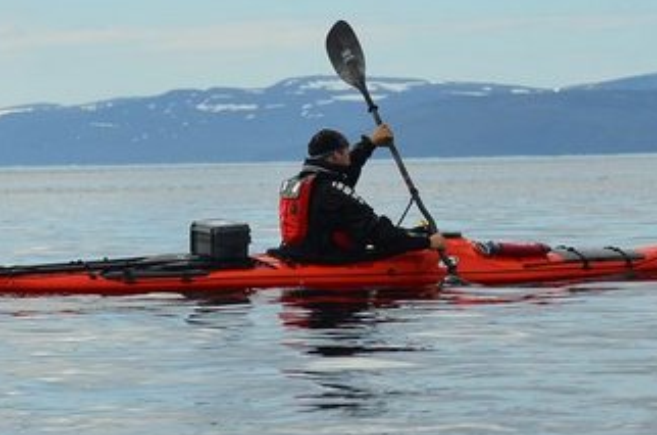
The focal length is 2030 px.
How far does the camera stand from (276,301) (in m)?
25.7

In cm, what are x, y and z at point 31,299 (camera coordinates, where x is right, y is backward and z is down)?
(-393, -2706, 108)

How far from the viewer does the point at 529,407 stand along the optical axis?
15.7 meters

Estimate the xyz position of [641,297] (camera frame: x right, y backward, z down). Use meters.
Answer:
(4.15, -26.87, 1.05)

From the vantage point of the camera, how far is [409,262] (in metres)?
26.2

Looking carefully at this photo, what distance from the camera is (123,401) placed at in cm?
1687

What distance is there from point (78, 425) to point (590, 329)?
839 cm

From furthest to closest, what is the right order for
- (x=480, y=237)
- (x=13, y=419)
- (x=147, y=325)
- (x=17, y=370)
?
(x=480, y=237) > (x=147, y=325) > (x=17, y=370) > (x=13, y=419)

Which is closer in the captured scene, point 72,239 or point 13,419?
point 13,419

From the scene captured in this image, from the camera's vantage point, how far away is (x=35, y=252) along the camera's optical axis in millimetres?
50076

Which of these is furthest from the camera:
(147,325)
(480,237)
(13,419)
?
(480,237)

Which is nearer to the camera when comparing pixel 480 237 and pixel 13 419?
pixel 13 419

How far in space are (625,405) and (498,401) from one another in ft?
3.39

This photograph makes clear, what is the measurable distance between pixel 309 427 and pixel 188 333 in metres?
7.91

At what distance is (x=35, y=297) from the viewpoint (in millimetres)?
27012

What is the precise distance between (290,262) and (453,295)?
226 centimetres

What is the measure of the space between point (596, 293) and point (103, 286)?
21.8ft

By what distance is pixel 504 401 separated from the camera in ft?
52.9

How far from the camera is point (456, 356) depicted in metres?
19.7

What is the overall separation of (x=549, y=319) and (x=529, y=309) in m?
1.29

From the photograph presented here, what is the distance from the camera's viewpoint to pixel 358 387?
1730 centimetres

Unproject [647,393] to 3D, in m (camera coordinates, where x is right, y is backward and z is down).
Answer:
(2.59, -16.48, 1.42)

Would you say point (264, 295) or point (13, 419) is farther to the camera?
point (264, 295)
